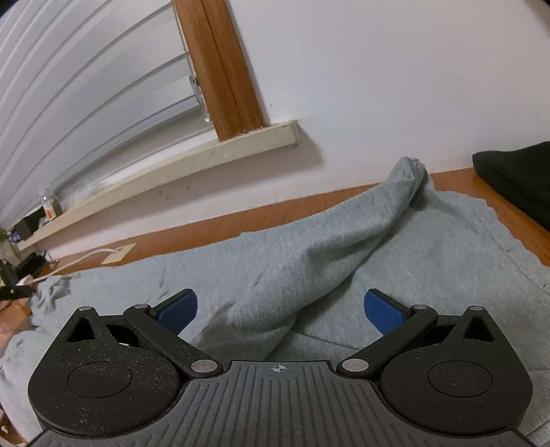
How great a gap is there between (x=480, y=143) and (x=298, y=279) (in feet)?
1.117

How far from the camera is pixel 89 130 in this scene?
38.8cm

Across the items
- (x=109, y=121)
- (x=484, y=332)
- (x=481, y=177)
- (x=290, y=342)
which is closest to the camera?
(x=484, y=332)

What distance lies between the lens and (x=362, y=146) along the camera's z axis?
0.316 metres

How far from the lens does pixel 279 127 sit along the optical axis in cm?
29.1

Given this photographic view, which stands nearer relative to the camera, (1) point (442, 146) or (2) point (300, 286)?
(2) point (300, 286)

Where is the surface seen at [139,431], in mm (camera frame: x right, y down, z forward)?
(-28, 38, 33)

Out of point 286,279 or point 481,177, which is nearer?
point 286,279

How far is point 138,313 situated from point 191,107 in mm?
366

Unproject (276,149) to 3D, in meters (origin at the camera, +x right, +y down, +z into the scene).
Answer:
(-0.007, -0.116, 0.337)

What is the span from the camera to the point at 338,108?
0.296 meters

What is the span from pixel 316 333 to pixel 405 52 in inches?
13.31

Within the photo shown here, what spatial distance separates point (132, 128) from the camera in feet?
1.256

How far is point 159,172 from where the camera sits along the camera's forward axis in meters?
0.340

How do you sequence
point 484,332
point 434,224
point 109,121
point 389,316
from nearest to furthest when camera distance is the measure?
point 484,332 < point 389,316 < point 434,224 < point 109,121

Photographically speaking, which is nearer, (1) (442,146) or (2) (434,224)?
(2) (434,224)

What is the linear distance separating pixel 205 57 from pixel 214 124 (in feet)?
0.324

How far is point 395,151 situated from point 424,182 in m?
0.087

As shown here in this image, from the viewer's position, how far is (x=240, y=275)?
22.8cm

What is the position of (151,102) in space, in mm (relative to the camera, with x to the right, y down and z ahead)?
(-221, -223, 354)

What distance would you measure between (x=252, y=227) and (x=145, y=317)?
25.2 centimetres

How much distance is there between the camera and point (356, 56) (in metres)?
0.256

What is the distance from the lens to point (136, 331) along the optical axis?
0.070 meters
